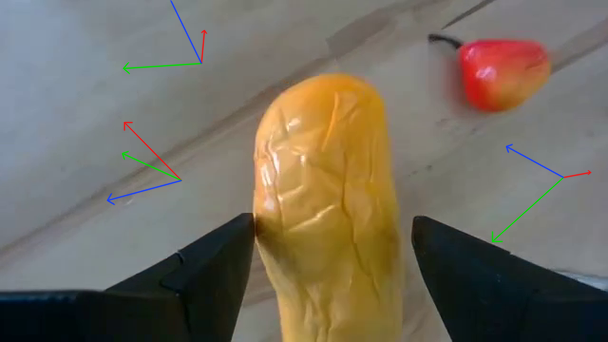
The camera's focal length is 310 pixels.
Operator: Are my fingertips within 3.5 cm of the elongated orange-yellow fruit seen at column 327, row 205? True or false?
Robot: True.
